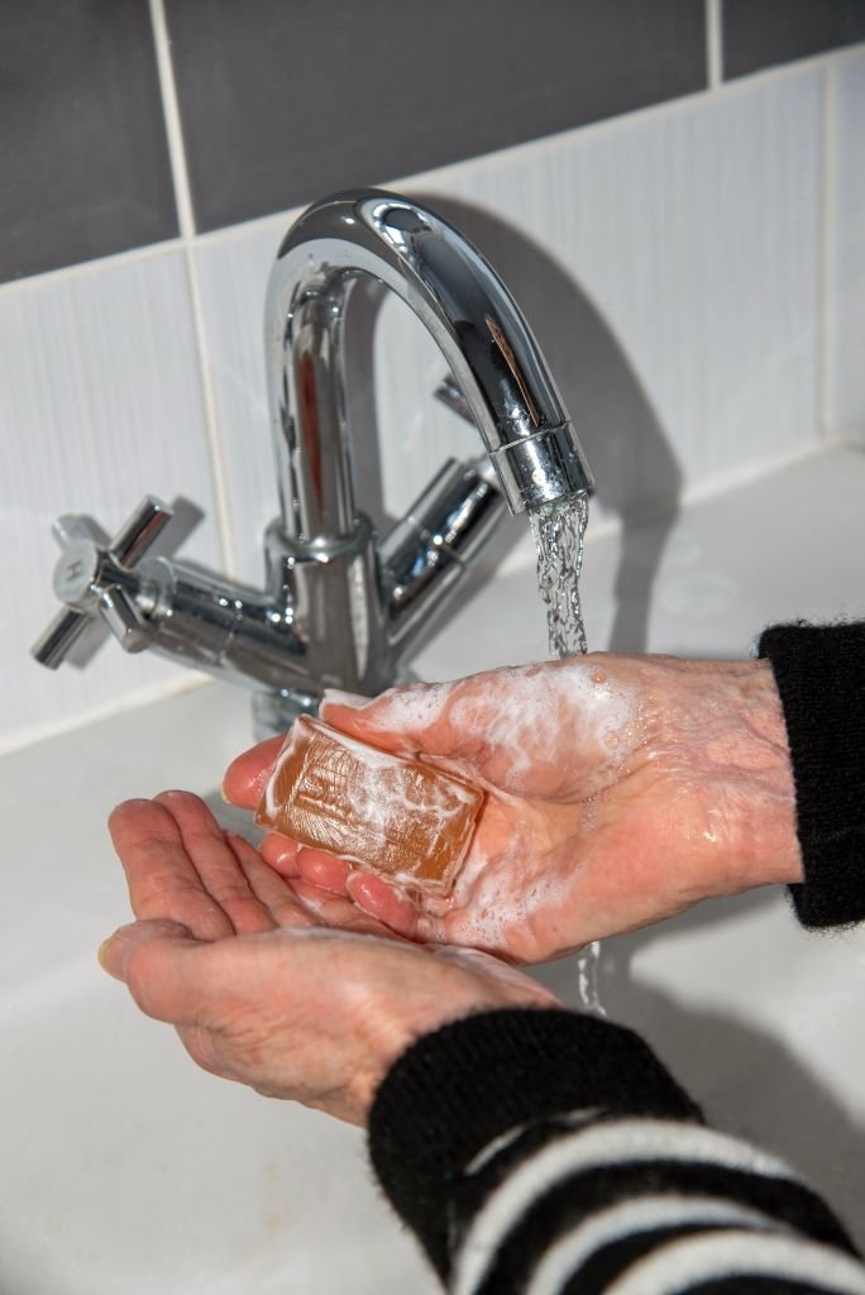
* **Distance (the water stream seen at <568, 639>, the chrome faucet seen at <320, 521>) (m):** 0.097
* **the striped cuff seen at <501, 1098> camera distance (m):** 0.667
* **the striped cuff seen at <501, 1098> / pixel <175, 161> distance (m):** 0.370
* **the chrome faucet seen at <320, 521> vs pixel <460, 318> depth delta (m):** 0.113
